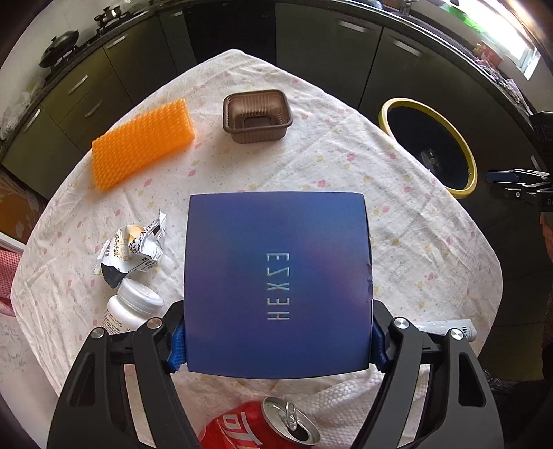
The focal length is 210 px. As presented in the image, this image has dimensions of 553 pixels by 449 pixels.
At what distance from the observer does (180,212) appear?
7.43 inches

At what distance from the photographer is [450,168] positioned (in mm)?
339

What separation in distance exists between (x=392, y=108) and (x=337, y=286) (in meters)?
0.41

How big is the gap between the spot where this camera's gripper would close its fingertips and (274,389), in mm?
96

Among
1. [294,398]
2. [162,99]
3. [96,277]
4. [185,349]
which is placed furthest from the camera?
[162,99]

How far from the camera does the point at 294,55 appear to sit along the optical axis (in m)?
0.64

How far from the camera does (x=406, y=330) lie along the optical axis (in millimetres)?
64

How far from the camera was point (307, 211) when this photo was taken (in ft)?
0.27

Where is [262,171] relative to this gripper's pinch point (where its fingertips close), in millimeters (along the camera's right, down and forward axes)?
(-12, -90, 71)

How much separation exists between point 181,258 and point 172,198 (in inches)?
2.48

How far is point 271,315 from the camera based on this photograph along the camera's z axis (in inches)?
2.85

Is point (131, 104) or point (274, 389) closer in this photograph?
point (274, 389)

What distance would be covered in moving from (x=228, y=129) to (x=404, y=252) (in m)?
0.20

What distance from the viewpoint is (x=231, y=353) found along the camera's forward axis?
0.07 metres

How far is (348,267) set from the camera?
0.08 metres

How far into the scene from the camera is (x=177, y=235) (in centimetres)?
18.1

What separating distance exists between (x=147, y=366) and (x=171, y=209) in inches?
6.50

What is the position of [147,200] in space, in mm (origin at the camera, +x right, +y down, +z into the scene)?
(-134, -29, 194)

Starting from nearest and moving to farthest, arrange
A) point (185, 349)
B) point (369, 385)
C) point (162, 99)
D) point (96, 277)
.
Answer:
point (185, 349), point (369, 385), point (96, 277), point (162, 99)

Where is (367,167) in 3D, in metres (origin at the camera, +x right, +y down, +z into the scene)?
(0.098, -0.064, 0.203)

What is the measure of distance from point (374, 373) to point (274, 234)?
0.15 metres

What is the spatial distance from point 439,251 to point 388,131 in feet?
0.70

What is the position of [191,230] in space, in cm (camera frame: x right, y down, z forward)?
(-3.3, 0.1, 8.0)

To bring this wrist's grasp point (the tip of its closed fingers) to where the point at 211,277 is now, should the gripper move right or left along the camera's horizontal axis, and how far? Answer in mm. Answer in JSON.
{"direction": "left", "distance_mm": 24}

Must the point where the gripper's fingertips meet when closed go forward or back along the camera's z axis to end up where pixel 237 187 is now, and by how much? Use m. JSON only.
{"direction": "forward", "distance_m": 0.064}

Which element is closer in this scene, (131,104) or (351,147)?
(351,147)

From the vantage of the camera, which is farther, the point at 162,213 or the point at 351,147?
the point at 351,147
